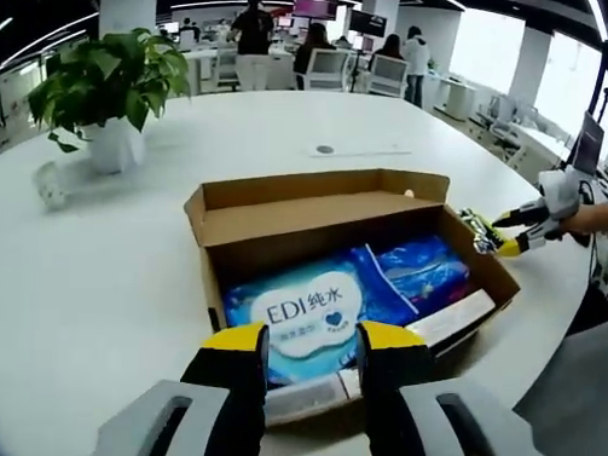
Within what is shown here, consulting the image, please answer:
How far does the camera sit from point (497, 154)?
282.9cm

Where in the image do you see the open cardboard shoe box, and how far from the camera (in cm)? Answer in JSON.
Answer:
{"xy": [282, 232], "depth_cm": 23.3}

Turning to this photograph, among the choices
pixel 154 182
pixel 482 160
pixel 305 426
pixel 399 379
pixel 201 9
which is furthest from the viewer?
pixel 201 9

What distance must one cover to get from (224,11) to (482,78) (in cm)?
627.4

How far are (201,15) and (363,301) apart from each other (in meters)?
7.289

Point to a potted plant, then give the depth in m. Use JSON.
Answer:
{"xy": [113, 87], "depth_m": 0.292}

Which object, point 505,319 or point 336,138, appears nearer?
point 505,319

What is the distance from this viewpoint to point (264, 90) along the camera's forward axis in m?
2.622

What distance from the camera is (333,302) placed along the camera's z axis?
0.788 feet

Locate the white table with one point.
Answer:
[76,311]

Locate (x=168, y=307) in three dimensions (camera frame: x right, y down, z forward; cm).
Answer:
(-15.6, 9.3, 25.5)

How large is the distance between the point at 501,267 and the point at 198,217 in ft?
1.095

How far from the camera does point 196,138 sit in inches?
22.47

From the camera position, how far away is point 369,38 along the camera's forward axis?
3.078 m

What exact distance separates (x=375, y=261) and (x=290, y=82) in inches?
119.91

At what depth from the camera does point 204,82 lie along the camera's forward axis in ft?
8.912

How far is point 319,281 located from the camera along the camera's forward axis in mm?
254

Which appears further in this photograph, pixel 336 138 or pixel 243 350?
pixel 336 138

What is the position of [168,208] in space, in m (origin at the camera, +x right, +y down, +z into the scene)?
(-0.221, -0.029, 0.375)

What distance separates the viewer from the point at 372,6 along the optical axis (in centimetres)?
426.5
